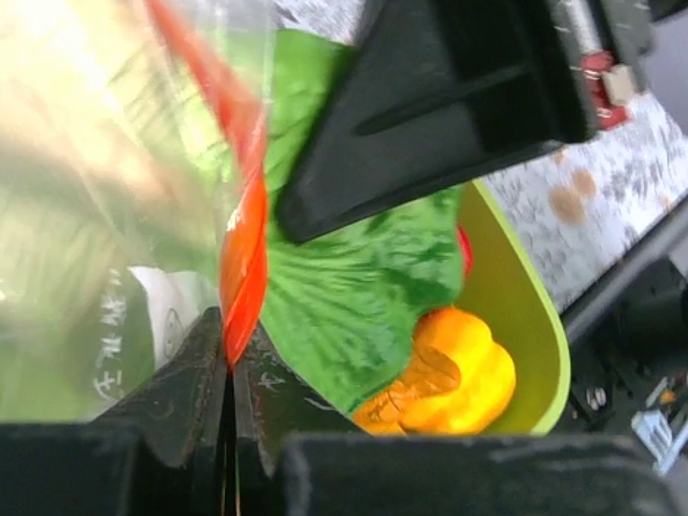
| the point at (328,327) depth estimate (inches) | 7.3 |
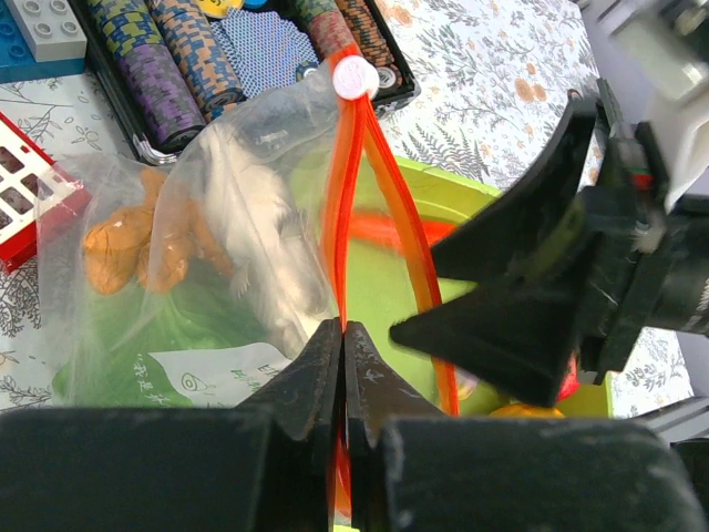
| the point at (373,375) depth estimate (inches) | 3.8 |
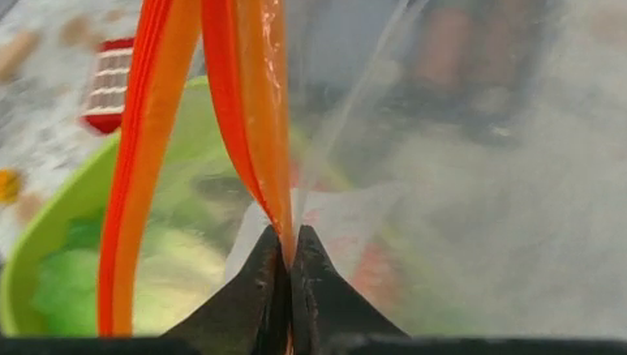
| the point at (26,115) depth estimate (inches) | 24.7 |
